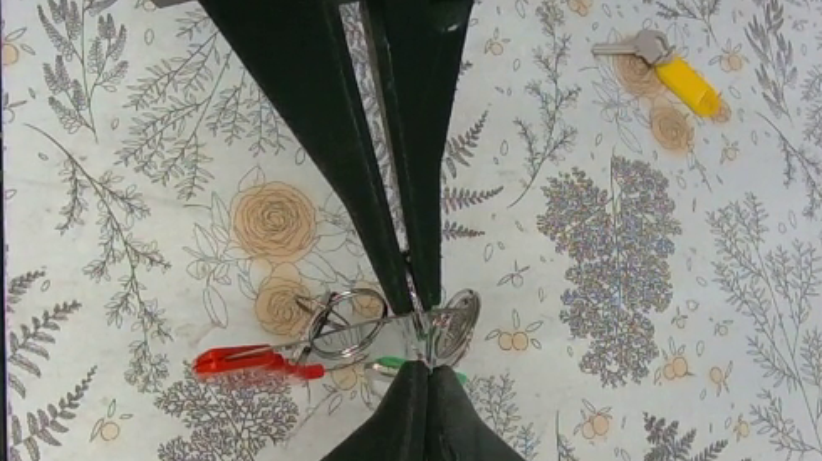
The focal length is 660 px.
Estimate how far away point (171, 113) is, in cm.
30.5
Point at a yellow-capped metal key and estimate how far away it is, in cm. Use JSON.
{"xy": [648, 44], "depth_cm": 38.9}
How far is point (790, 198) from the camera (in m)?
0.403
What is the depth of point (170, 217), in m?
0.296
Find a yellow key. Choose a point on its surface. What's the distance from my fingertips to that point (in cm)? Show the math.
Where the fingertips would meet: at (428, 381), depth ≈ 14.9 cm
Yellow key: at (678, 74), depth ≈ 38.9 cm
Ahead = object depth − fingertip depth = 38.9 − 14.9 = 24.0 cm
Right of the fingertips ≈ 14.7 cm
Down from the fingertips ≈ -15.2 cm
Distance = √(ahead² + right² + down²) = √(24.0² + 14.7² + (-15.2)²) = 32.0 cm
